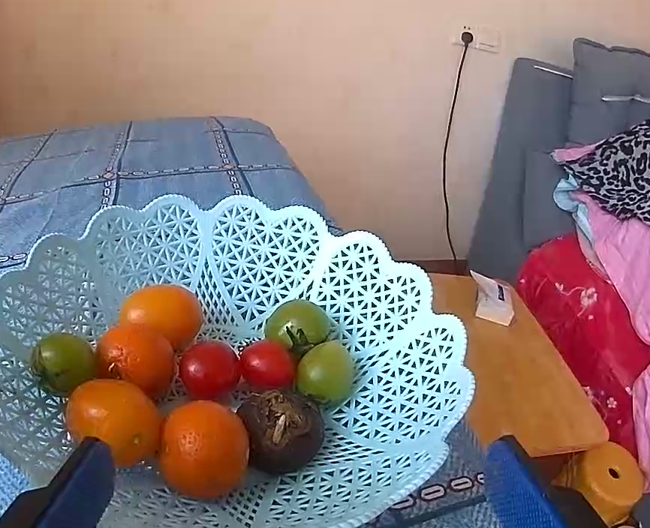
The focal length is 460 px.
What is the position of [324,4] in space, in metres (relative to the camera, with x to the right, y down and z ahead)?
(0.010, -0.736, 1.157)

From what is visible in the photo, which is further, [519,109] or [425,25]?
[519,109]

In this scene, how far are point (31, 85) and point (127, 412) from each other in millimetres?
1290

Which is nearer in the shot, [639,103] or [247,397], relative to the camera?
[247,397]

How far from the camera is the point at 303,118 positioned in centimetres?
132.3

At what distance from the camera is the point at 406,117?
139.4 cm

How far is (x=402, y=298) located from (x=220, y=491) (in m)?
0.139

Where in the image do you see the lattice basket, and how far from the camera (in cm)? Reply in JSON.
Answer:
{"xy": [376, 302], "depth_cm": 25.3}

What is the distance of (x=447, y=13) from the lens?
123.9 cm

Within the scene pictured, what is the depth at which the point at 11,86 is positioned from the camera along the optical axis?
1.020 metres

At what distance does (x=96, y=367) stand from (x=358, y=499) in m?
0.121

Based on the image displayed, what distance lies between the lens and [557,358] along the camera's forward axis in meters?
0.987

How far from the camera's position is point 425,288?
0.237 metres

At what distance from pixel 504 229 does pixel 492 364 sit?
0.697 meters

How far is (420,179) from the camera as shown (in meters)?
1.523

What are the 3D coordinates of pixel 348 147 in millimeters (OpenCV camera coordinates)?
(75, -363, 1403)

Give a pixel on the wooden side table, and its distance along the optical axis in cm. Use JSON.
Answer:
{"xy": [519, 377], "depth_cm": 91.5}

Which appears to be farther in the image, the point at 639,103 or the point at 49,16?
the point at 639,103

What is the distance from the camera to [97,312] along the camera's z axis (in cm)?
22.5
